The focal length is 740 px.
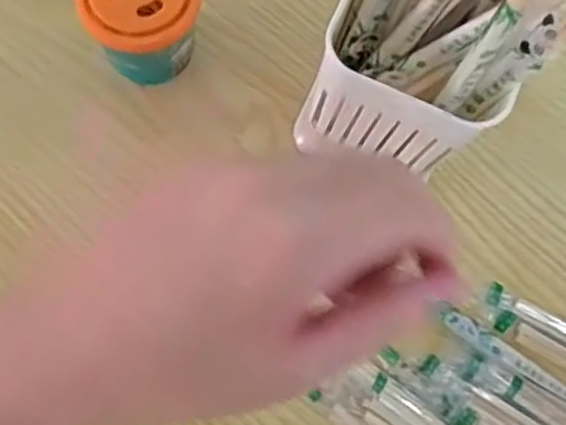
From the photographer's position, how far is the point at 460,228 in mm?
400

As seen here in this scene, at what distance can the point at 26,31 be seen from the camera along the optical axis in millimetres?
405

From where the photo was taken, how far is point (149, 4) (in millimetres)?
340

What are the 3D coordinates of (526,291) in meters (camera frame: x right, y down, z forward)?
(0.125, 0.039, 0.403)

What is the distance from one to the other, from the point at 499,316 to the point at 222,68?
0.639 feet

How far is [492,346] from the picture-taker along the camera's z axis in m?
0.393

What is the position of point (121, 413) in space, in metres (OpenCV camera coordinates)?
(-0.053, 0.063, 0.243)

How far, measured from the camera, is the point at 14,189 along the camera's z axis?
40.2 centimetres

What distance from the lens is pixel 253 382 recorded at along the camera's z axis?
0.244 m

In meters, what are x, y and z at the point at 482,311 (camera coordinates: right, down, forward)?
(0.100, 0.048, 0.395)

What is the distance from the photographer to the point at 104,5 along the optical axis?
1.116 ft

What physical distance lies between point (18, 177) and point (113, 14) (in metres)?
0.117

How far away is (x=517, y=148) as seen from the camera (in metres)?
0.424

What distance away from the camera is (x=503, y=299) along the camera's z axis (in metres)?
0.398
